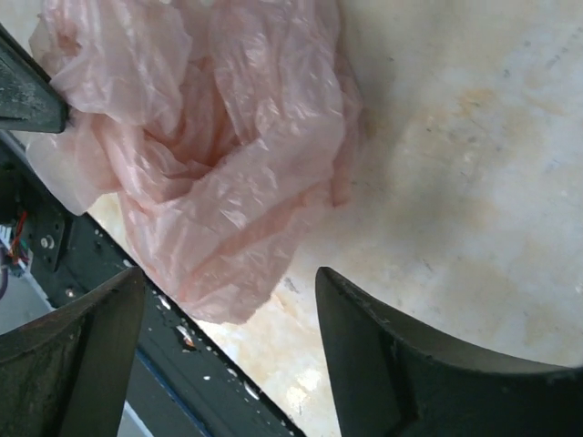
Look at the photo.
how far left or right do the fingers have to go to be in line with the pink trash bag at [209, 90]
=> left 0.4 inches
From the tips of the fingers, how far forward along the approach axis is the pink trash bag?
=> 2.8 inches
